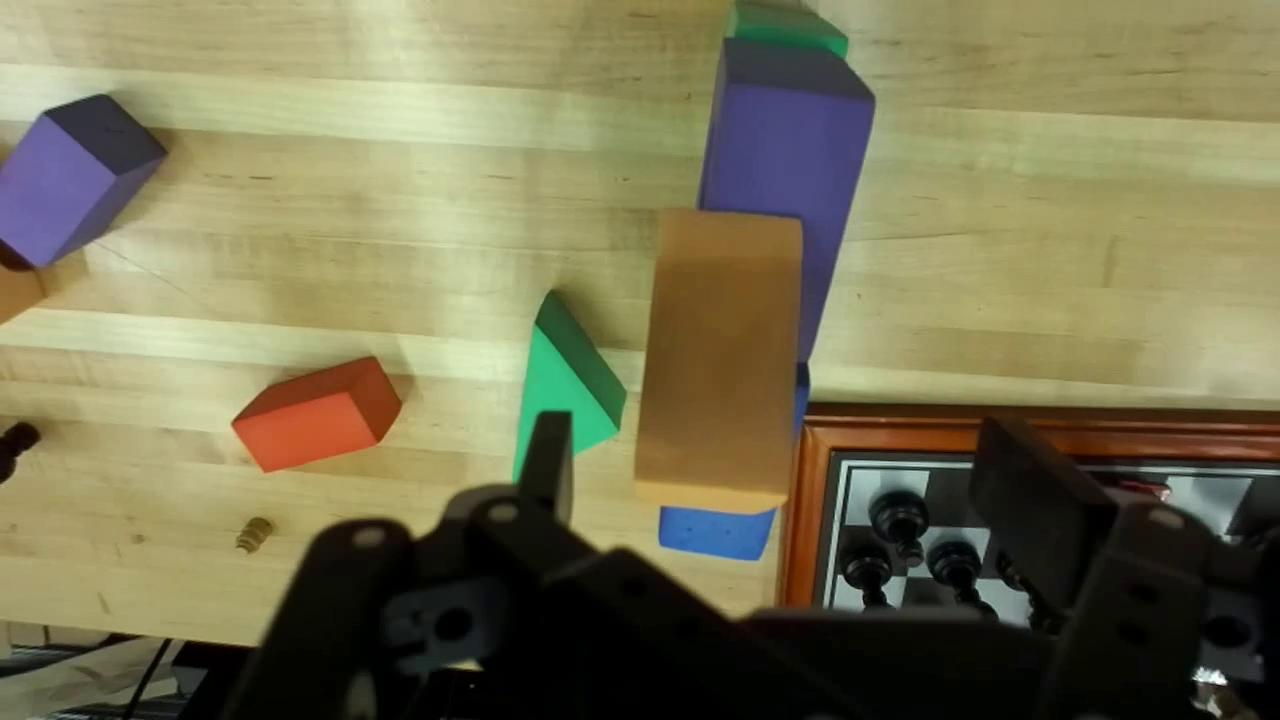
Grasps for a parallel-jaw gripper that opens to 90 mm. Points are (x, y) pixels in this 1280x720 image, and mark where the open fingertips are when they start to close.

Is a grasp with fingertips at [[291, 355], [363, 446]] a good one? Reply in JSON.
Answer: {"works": true}

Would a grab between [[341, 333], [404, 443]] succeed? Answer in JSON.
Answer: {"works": true}

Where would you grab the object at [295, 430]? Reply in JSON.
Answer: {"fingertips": [[270, 346], [352, 462]]}

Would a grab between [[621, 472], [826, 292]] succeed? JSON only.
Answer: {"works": false, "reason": "slips"}

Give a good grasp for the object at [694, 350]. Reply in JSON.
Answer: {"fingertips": [[577, 265], [874, 276]]}

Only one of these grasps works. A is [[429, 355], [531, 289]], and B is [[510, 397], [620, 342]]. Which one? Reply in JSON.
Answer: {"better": "B", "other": "finger_hits_object"}

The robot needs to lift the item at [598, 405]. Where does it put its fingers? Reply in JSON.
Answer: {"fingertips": [[514, 389], [608, 339]]}

